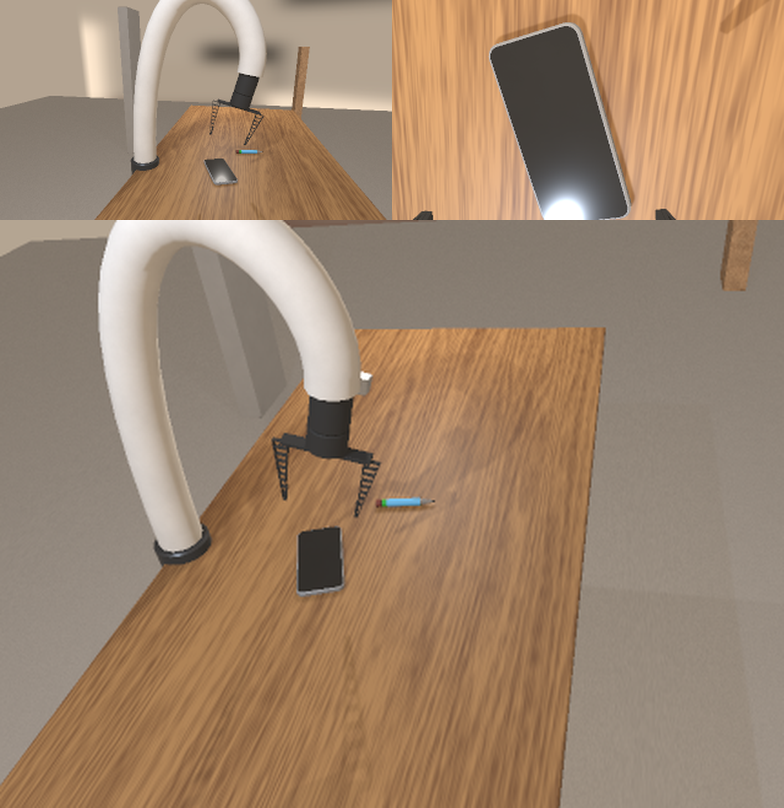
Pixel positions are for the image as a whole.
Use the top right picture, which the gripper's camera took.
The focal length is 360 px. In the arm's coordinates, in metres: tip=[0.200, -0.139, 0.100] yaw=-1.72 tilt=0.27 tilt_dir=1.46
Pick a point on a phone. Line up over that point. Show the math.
Phone: pixel (562, 126)
Going straight down, the gripper lands at: (587, 136)
Gap right in the image ≈ -0.018 m
Gap up in the image ≈ 0.006 m
Image right, in the arm's axes = (cos(yaw), sin(yaw)) = (cos(-1.72), sin(-1.72)) = (-0.149, -0.989)
Image up, in the arm's axes = (-sin(yaw), cos(yaw)) = (0.989, -0.149)
Move = gap right · image right + gap up · image up = -0.018 · (-0.149, -0.989) + 0.006 · (0.989, -0.149) = (0.009, 0.017) m
Target = tip + move = (0.200, -0.139) + (0.009, 0.017) = (0.209, -0.122) m
Distance to move = √(0.009² + 0.017²) = 0.019 m
Lined up before the move (within 0.02 m)? 0.019 < 0.02, so yes
